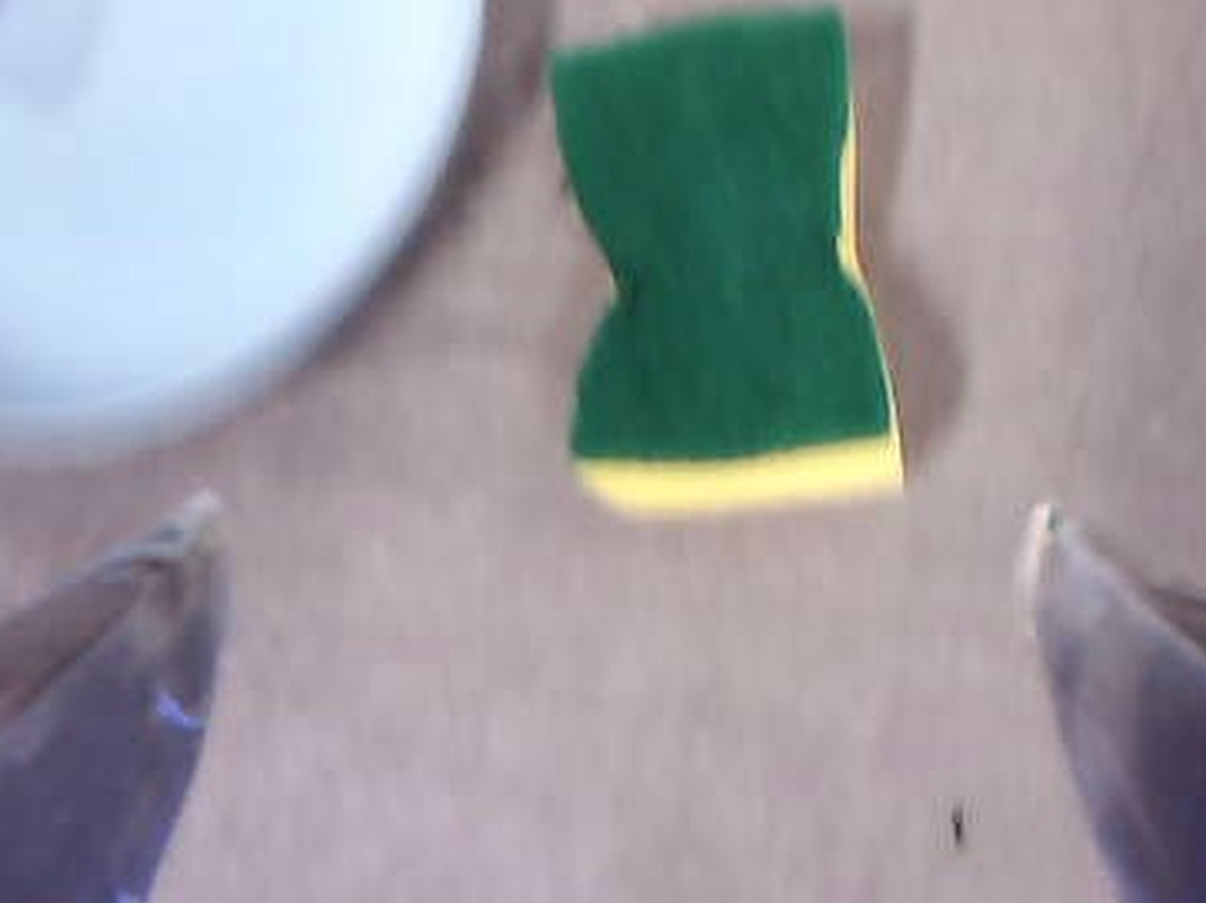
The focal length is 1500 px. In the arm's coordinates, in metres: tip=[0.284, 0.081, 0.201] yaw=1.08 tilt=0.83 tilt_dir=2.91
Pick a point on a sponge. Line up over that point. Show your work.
Sponge: pixel (731, 381)
Spot straight below the gripper: (881, 766)
Error right in the picture ~ -0.021 m
Error up in the picture ~ 0.071 m
Picture right, in the arm's axes = (cos(yaw), sin(yaw)) = (cos(1.08), sin(1.08)) = (0.471, 0.882)
Picture up, in the arm's axes = (-sin(yaw), cos(yaw)) = (-0.882, 0.471)
Move = error right * picture right + error up * picture up = -0.021 * (0.471, 0.882) + 0.071 * (-0.882, 0.471) = (-0.073, 0.015) m
New position = tip + move = (0.284, 0.081) + (-0.073, 0.015) = (0.211, 0.096) m
Distance to move = sqrt((-0.073)**2 + 0.015**2) = 0.075 m
Lined up to begin with (within 0.02 m)? 0.075 >= 0.02, so no
